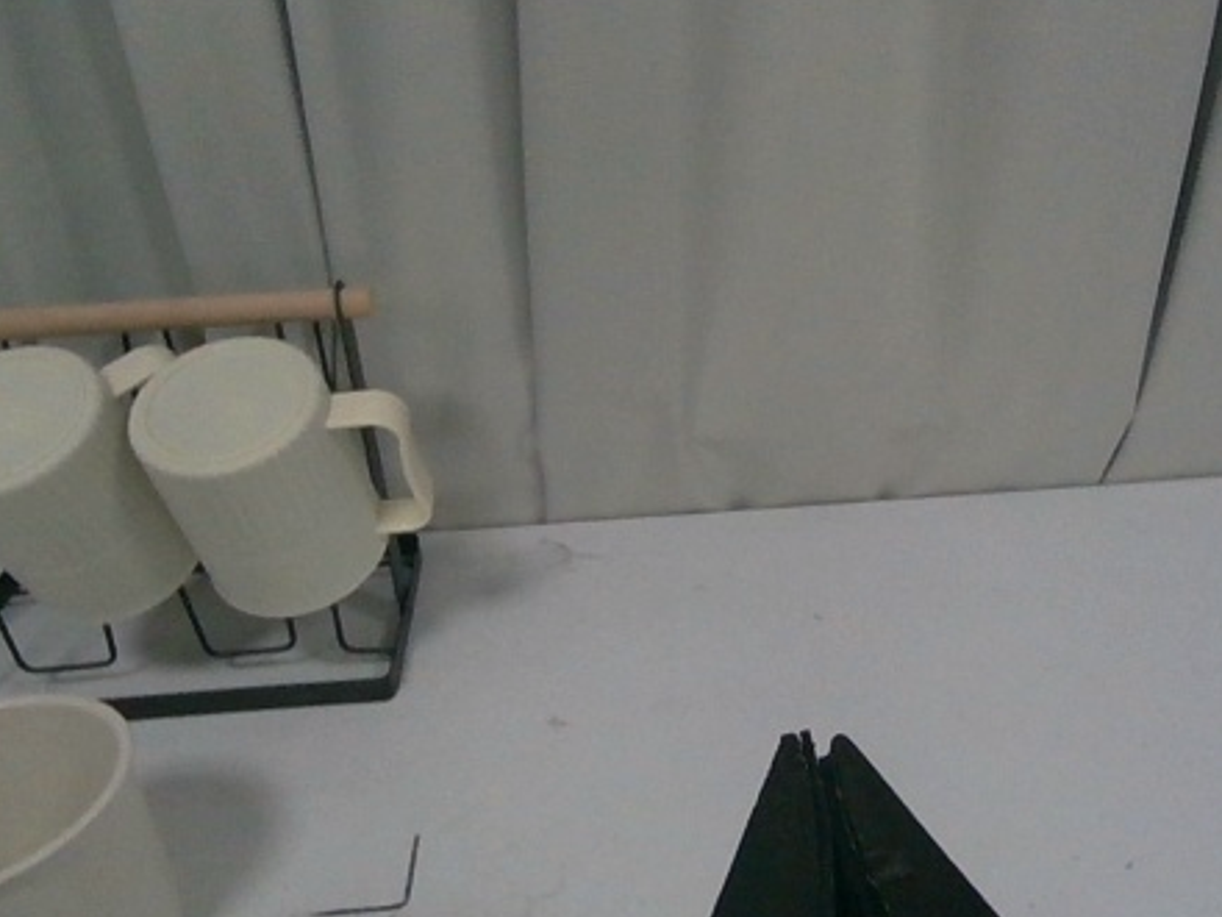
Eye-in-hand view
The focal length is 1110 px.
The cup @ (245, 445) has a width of 0.10 metres.
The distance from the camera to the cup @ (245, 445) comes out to 0.42 metres.
